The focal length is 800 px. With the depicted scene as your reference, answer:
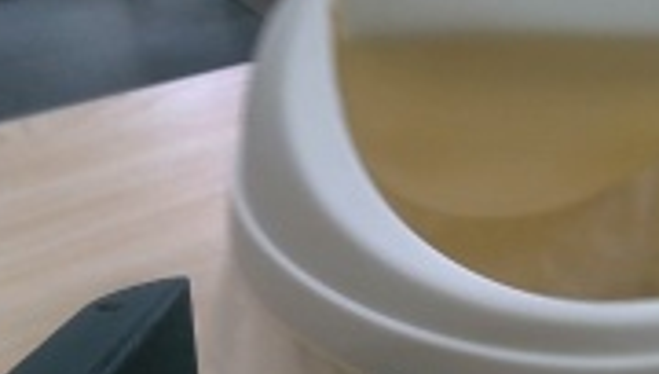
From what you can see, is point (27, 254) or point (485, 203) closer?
point (485, 203)

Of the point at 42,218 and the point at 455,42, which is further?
the point at 42,218

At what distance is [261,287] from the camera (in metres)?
0.16

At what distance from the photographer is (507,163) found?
18.7 cm

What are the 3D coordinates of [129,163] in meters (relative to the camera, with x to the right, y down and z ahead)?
(-0.103, -0.011, 0.439)

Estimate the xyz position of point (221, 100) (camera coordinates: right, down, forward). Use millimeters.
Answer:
(-63, -50, 497)

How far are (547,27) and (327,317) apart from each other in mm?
66

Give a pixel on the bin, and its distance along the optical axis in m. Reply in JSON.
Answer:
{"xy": [543, 331], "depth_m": 0.126}

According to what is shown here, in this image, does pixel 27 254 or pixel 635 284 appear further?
pixel 27 254

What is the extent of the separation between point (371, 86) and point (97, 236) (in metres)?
0.26

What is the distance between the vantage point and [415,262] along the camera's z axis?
5.16 inches

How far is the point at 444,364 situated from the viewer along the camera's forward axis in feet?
0.43

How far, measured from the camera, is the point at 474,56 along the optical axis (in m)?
0.15

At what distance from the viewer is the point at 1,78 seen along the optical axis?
5.880ft

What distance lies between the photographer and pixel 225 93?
1.660ft

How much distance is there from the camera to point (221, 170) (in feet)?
1.42

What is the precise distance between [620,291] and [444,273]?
4.82 inches
